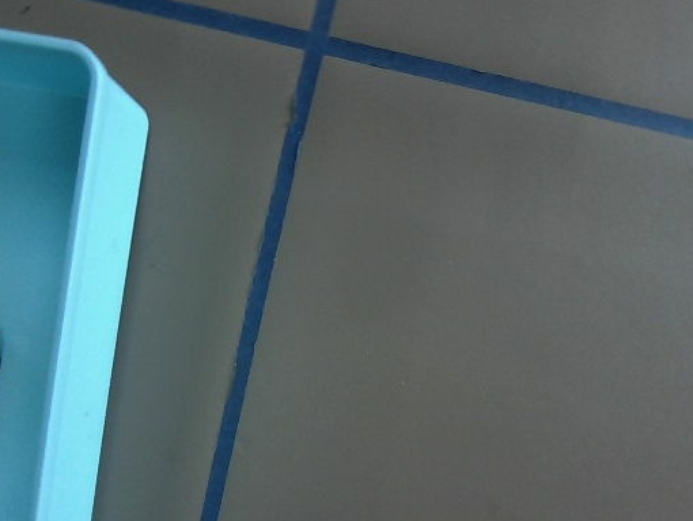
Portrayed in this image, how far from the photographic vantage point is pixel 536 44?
1.147 ft

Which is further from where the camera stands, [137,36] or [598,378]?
[598,378]

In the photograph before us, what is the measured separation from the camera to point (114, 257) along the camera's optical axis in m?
0.324

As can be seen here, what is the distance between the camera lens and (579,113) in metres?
0.353

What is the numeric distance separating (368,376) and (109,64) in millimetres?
228

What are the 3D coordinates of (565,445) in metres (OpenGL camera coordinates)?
(0.126, -0.107, -0.369)

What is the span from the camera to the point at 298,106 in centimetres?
34.9

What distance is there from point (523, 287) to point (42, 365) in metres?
0.278

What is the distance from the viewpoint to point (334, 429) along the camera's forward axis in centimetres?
36.5

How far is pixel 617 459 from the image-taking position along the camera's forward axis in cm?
37.0

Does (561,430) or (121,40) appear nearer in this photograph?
(121,40)

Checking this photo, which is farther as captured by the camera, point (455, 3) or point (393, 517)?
point (393, 517)

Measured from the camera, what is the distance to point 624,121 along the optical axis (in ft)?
1.162

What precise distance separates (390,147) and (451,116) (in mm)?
38

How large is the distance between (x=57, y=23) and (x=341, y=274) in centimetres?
21.1

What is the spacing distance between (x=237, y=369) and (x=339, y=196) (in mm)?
115

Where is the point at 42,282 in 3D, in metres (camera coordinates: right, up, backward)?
(-0.172, -0.012, -0.348)

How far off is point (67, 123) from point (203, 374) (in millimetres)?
161

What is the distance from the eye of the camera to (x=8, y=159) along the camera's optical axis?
1.124 feet

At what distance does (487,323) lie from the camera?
1.187 feet

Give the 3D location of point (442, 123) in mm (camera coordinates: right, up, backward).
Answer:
(53, 76, -352)
